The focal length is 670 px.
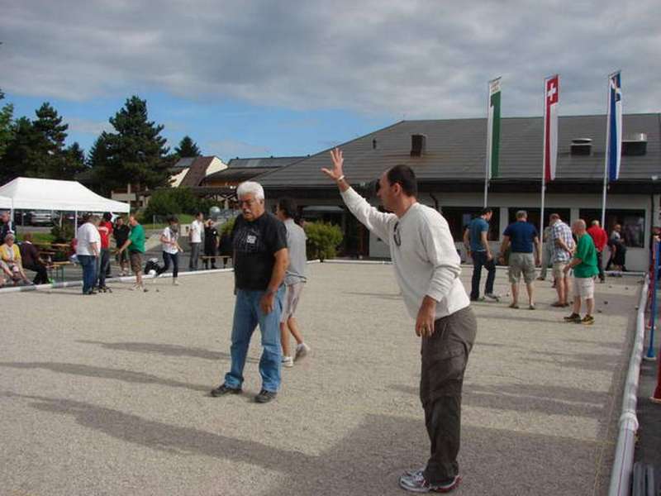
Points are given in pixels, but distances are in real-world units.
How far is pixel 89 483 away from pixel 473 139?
104ft

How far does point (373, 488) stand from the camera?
13.1 ft

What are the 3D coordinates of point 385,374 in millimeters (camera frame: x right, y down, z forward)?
(569, 1304, 6918)

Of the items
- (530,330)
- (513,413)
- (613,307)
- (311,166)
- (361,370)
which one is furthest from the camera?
(311,166)

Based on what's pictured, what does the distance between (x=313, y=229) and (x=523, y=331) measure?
16.1 meters

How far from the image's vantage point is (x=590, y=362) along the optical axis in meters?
7.71

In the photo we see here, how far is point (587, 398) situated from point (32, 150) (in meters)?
70.5

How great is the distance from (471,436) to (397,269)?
1732mm

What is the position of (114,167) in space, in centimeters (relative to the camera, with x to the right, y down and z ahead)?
(-2180, -813, 6744)

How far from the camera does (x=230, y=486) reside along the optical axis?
3.97m

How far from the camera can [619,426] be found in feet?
16.6

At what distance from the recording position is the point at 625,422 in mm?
4812

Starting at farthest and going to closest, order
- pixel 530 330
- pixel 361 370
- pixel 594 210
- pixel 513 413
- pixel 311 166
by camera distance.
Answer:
pixel 311 166 > pixel 594 210 > pixel 530 330 > pixel 361 370 > pixel 513 413

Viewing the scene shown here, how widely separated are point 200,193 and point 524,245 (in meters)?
45.6

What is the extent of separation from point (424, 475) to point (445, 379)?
2.07 ft

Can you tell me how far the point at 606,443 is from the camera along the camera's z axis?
15.9ft

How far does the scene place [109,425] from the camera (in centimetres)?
507

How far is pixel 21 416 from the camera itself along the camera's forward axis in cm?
528

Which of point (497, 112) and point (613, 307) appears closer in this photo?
point (613, 307)

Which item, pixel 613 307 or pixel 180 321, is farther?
pixel 613 307

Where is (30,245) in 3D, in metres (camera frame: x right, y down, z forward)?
(-6.78, -0.07, 15.13)

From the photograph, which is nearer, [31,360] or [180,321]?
[31,360]

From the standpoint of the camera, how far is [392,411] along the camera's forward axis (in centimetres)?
557
